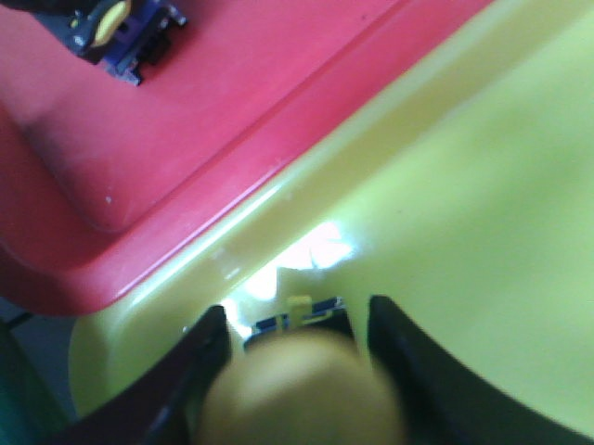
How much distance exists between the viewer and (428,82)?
124mm

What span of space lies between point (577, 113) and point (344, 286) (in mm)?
91

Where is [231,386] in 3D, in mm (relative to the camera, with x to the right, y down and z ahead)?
(-14, 38, 101)

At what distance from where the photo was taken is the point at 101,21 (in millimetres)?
127

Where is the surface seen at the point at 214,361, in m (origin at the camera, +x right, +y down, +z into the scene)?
(-0.017, 0.031, 0.096)

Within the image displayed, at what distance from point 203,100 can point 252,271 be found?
0.06 meters

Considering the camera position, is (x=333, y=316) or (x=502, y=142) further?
(x=502, y=142)

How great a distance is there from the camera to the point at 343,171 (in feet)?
0.45

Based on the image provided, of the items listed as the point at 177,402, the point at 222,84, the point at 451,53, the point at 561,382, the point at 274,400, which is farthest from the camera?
the point at 222,84

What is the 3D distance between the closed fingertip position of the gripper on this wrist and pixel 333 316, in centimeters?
1.3

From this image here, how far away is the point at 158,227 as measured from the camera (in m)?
0.14

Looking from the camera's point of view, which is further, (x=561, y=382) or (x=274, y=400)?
(x=561, y=382)

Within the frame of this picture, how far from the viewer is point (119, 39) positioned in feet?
0.45

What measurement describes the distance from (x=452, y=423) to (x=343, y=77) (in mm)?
89

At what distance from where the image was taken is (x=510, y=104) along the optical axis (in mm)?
145

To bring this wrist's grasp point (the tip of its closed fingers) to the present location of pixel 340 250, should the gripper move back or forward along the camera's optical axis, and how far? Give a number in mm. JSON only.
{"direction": "forward", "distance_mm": 38}

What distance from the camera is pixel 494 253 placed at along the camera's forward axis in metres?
0.15

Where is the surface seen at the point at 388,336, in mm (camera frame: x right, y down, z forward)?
(20, 26, 96)

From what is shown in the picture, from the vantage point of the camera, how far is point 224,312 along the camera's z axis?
10.9cm

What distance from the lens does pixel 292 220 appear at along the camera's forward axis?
14.6 cm

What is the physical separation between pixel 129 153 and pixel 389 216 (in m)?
0.10

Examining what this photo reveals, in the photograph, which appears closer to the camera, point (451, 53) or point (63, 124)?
point (451, 53)

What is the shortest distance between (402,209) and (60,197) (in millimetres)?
124

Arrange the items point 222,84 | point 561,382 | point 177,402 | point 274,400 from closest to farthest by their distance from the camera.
point 177,402, point 274,400, point 561,382, point 222,84

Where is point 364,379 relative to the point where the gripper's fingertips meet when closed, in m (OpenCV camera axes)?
(0.012, 0.005, -0.016)

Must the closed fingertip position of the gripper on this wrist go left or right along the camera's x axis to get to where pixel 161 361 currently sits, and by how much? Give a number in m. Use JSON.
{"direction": "left", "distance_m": 0.028}

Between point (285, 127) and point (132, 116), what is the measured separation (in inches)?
2.90
